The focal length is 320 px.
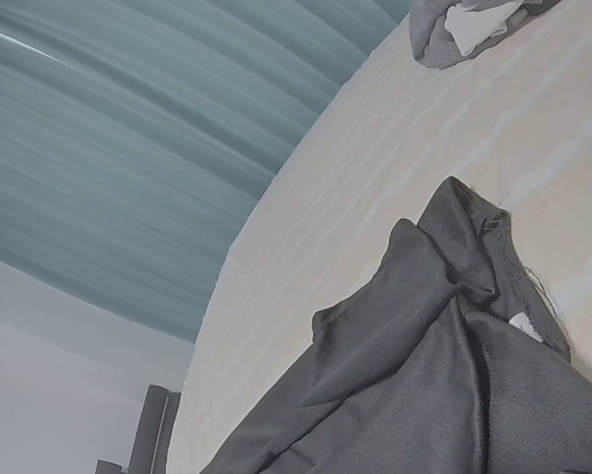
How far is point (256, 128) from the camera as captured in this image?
169.9 cm

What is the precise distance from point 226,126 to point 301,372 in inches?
63.87

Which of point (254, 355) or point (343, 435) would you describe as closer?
point (343, 435)

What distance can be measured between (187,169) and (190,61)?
55.9cm

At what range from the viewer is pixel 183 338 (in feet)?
8.59

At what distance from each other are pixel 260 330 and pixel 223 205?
1.53 meters

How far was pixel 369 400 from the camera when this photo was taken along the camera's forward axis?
18.0cm

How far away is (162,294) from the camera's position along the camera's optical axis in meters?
2.36

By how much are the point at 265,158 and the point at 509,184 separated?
167.1 cm

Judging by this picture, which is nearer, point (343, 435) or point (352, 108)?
point (343, 435)

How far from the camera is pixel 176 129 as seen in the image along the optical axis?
5.652 feet

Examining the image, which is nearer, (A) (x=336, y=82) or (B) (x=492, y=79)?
(B) (x=492, y=79)

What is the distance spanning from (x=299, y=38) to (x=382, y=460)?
65.71 inches

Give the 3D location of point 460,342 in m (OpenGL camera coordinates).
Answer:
(0.077, -0.048, -0.131)

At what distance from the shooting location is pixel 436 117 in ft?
1.08

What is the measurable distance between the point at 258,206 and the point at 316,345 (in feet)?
4.20

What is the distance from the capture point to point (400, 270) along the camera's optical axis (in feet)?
0.70

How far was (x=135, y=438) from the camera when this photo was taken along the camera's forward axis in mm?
1896

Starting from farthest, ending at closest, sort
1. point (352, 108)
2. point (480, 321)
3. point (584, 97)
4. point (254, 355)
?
point (352, 108) → point (254, 355) → point (584, 97) → point (480, 321)

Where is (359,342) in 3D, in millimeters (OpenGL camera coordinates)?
(43, -74, -214)

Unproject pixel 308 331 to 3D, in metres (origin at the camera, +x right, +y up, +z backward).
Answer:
(0.011, -0.098, -0.332)

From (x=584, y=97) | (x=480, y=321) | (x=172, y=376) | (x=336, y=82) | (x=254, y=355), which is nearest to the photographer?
(x=480, y=321)

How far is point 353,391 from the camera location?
0.20m
